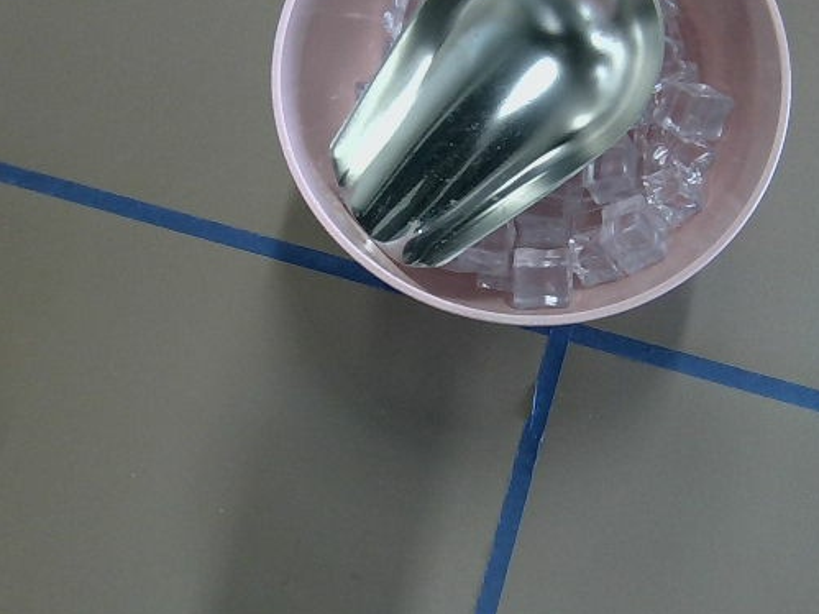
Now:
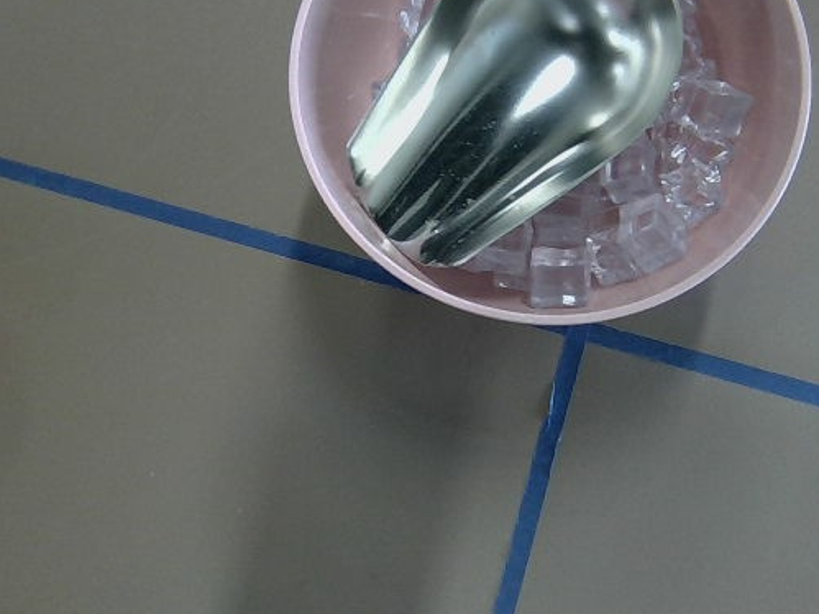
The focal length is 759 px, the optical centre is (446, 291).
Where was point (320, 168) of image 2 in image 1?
[302, 168]
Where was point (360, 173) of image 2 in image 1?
[343, 173]
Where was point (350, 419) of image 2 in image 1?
[333, 419]
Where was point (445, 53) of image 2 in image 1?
[429, 54]
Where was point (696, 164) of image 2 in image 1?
[678, 166]
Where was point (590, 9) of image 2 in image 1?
[572, 11]
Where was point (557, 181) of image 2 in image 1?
[540, 182]
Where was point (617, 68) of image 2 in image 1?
[600, 69]
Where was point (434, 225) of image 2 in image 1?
[417, 226]
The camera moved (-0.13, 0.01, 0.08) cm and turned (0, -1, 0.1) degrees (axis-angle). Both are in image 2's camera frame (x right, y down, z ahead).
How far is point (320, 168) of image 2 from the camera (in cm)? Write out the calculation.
Same point in image 1: (302, 168)
Lens distortion: small
With the camera's turn undone = (302, 168) rotated by (0, 1, -0.1) degrees = (315, 169)
Disparity in x = 315 - 320 = -5 px, too small to triangulate
Depth by eye ≈ 29.6 cm
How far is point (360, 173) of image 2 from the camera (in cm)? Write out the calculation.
Same point in image 1: (343, 173)
Lens distortion: small
With the camera's turn undone = (343, 173) rotated by (0, 1, -0.1) degrees = (356, 173)
Disparity in x = 356 - 360 = -4 px, too small to triangulate
Depth by eye ≈ 31.7 cm
